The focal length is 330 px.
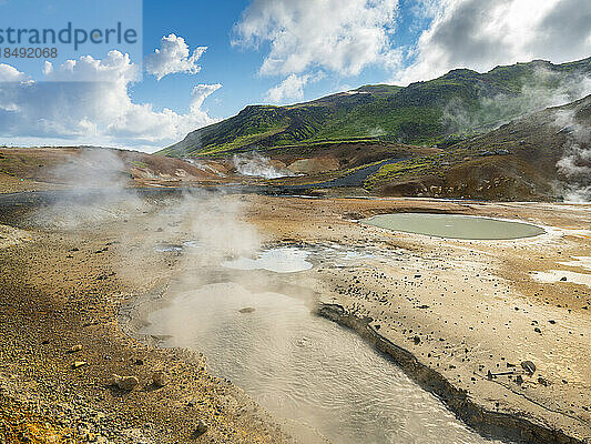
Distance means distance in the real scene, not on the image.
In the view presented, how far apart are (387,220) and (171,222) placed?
1866 cm

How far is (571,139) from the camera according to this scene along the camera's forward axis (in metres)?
51.2

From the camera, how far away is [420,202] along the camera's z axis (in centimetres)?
4016

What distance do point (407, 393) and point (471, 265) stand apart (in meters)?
10.8

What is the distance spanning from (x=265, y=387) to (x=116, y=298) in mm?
7343

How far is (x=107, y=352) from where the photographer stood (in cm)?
889

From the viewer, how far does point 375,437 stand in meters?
6.65

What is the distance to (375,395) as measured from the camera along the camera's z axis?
7793 millimetres

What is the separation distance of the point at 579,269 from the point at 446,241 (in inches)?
283

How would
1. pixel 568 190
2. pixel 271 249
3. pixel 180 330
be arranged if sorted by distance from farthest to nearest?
pixel 568 190 → pixel 271 249 → pixel 180 330

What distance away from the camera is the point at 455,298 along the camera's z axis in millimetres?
12345

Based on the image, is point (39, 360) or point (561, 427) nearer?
point (561, 427)

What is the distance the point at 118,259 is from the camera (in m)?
16.6

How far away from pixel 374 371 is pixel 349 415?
1.71 metres

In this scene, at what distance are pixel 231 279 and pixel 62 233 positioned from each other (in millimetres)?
12922

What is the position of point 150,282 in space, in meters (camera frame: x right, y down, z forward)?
(-6.02, 2.51, 13.98)

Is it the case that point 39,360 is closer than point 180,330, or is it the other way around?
point 39,360

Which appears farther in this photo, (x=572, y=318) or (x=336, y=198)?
(x=336, y=198)

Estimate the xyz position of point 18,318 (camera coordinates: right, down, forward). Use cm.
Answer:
(-830, 288, 1024)

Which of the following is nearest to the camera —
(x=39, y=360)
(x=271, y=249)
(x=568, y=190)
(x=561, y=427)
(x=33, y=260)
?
(x=561, y=427)

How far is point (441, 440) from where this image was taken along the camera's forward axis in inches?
260

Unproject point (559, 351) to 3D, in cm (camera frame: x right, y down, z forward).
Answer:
(732, 358, 886)

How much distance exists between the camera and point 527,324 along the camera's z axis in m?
10.4
